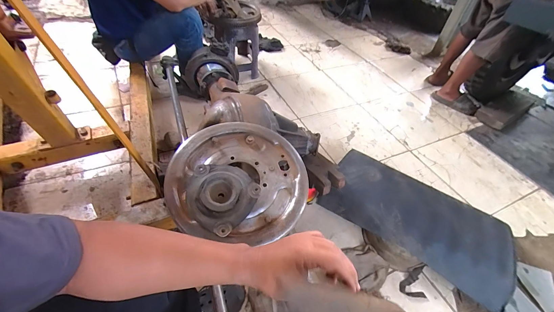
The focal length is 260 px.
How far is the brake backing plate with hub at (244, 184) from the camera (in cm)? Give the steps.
Edges: (163, 184), (308, 184)
Physical span ≈ 32.5 cm
Apparent span = 308 - 163 = 145 px
Distance from the camera = focal length × physical span / apparent span = 260 × 32.5 / 145 = 58.3 cm
